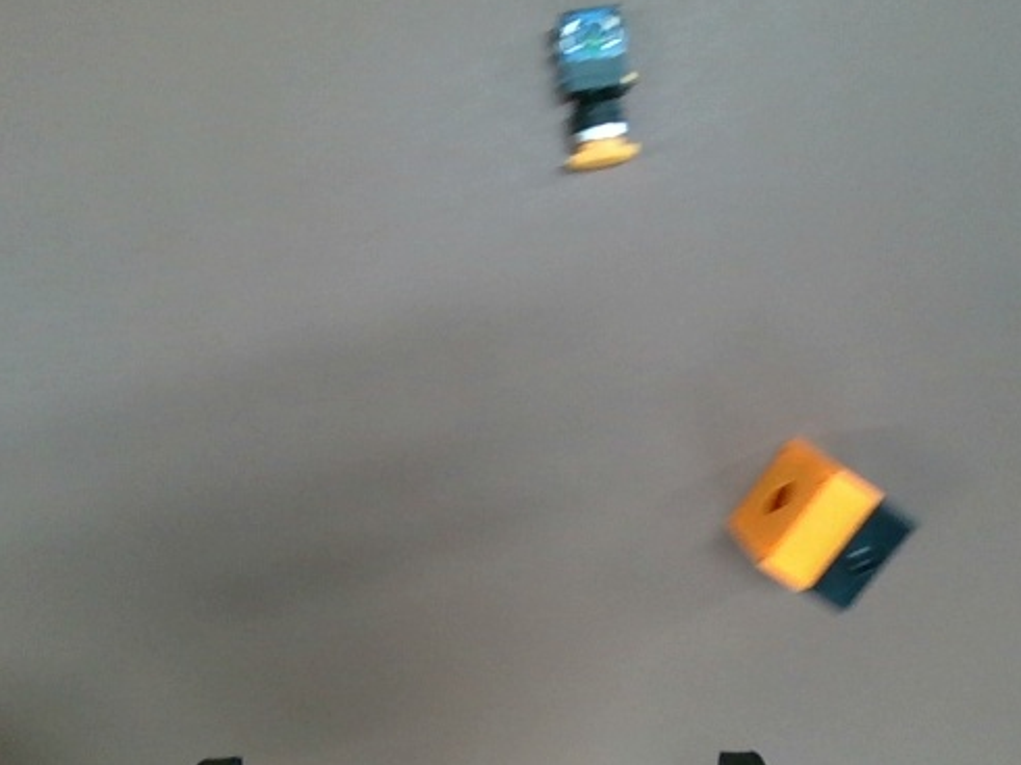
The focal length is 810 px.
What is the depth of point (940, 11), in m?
0.458
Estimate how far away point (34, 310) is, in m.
0.480
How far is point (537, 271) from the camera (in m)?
0.490
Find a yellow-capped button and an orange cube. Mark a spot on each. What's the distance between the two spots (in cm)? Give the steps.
Yellow-capped button: at (595, 94), depth ≈ 43.8 cm
Orange cube: at (814, 518), depth ≈ 47.3 cm
Difference in the image plane ≈ 26.8 cm
Depth difference = 47.3 - 43.8 = 3.5 cm
Distance = √(difference in the image plane² + depth difference²) = √(26.8² + 3.5²) = 27.0 cm
